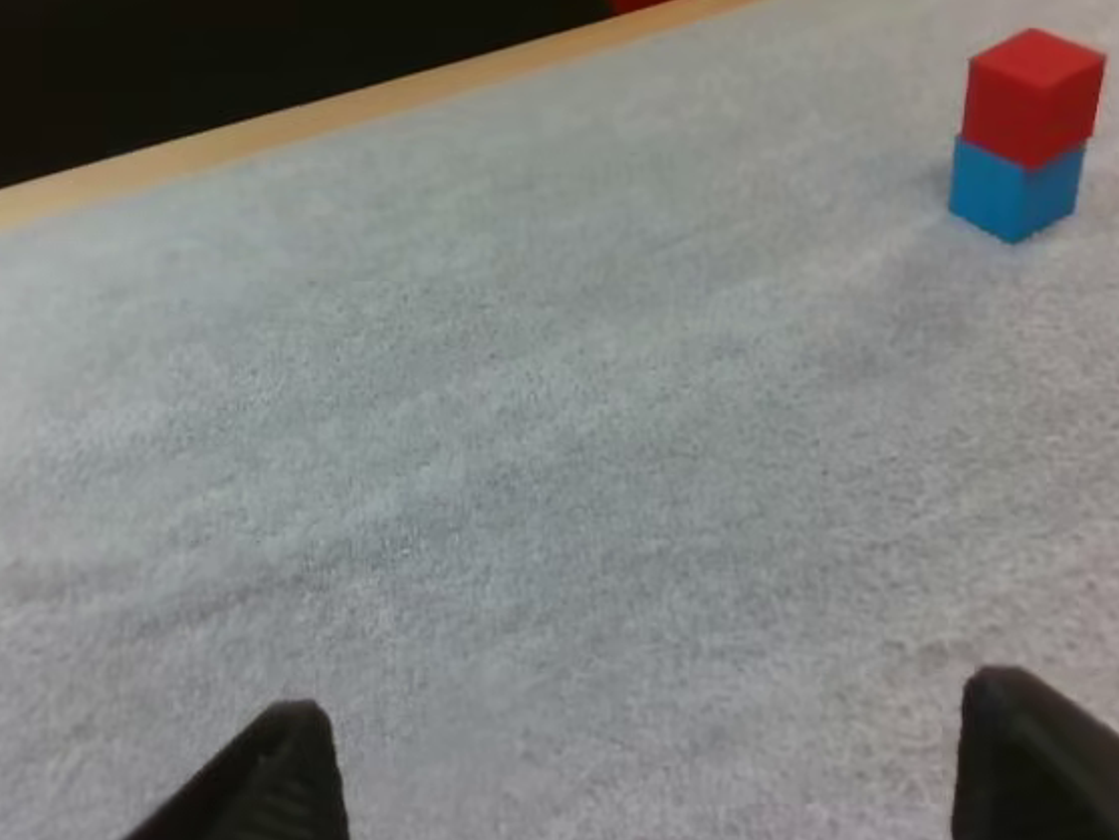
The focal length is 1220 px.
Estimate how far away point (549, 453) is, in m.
0.486
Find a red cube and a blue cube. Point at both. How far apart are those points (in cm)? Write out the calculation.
Red cube: at (1031, 85), depth: about 50.0 cm
Blue cube: at (1005, 199), depth: about 53.9 cm
Offset across the image: about 4.0 cm
Depth offset = 53.9 - 50.0 = 3.9 cm
Straight-line distance = sqrt(offset across the image^2 + depth offset^2) = sqrt(4.0^2 + 3.9^2) = 5.6 cm
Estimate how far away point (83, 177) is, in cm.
69.8
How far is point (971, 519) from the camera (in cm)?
43.5
